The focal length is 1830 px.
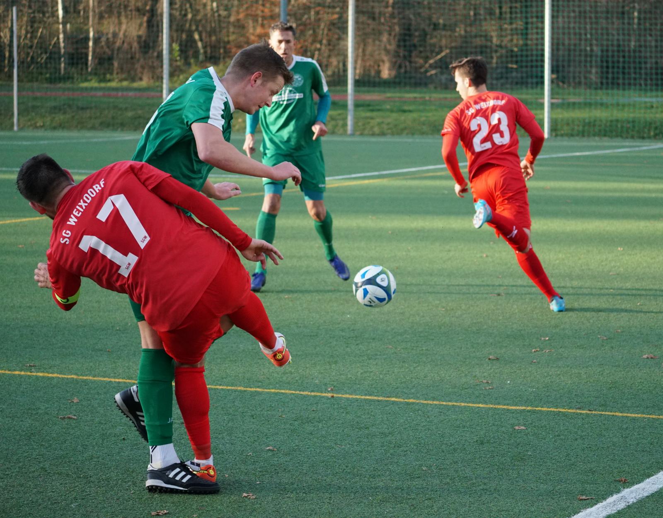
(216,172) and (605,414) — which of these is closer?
(605,414)

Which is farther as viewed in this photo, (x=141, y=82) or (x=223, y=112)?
(x=141, y=82)

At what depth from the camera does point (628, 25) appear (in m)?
55.7

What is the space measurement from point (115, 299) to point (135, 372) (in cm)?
361

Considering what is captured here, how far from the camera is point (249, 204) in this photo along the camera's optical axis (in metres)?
23.0

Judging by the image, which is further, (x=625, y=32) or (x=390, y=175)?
(x=625, y=32)

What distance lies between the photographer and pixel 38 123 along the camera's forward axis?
4981 centimetres

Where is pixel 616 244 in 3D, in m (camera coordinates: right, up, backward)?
(2.74, 0.14, -17.61)

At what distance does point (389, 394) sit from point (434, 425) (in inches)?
34.9

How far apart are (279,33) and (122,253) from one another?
788cm

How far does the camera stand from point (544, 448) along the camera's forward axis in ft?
24.7

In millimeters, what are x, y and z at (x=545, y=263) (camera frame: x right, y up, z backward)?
(1846, -39, -15805)

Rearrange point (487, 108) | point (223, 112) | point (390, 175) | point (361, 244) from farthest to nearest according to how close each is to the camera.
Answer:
point (390, 175) → point (361, 244) → point (487, 108) → point (223, 112)

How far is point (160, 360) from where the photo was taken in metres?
6.59

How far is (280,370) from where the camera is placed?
9828 mm

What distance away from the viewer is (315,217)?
14844 mm

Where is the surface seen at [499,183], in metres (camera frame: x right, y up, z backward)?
(1.17, 0.53, -12.80)

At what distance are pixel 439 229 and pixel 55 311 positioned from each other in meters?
7.66

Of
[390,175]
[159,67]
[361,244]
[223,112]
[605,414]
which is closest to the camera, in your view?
[223,112]

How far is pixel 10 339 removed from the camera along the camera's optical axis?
10937mm

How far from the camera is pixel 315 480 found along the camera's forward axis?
275 inches

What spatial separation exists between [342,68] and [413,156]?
53.7 ft

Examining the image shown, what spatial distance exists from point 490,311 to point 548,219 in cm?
834
